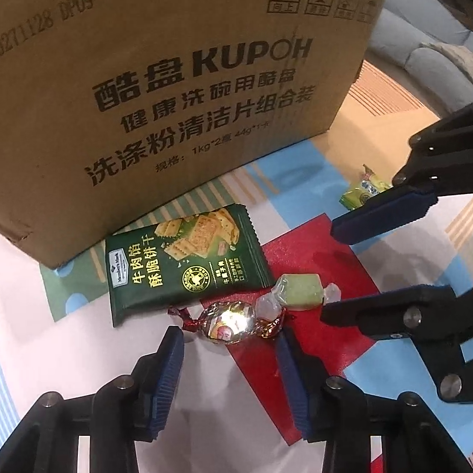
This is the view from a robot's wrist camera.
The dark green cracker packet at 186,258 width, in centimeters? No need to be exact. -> 5 centimeters
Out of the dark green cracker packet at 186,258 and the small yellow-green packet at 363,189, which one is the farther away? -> The small yellow-green packet
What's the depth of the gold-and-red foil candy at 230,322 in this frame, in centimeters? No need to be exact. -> 12 centimeters
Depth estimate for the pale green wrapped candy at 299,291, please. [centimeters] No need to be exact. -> 13 centimeters
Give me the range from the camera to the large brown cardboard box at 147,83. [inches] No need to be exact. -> 3 inches
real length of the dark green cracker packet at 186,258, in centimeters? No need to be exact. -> 9 centimeters
